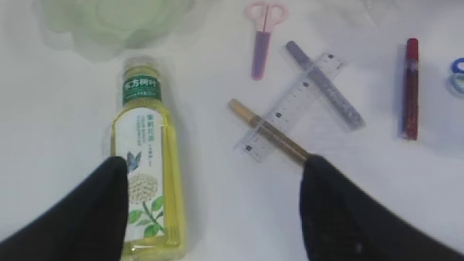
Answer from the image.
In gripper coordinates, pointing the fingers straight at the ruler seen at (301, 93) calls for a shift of 10.1 cm to the right and 10.0 cm down.
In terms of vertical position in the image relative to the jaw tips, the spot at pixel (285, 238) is further down.
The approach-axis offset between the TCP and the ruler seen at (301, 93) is 30.3 cm.
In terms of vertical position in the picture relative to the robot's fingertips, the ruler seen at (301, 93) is further up.
